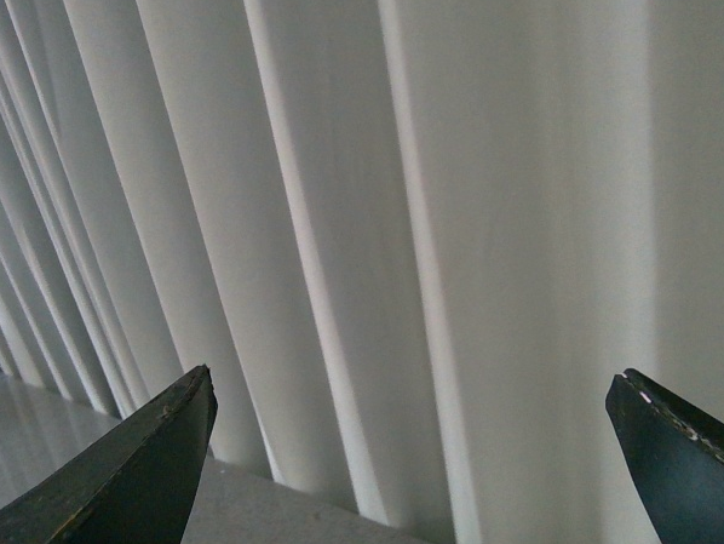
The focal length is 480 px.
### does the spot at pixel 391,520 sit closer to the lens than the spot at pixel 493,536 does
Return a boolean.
False

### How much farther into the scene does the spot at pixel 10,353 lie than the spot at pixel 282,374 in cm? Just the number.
67.2

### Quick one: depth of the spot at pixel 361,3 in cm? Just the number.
38.8

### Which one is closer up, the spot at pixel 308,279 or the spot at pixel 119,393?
spot at pixel 308,279

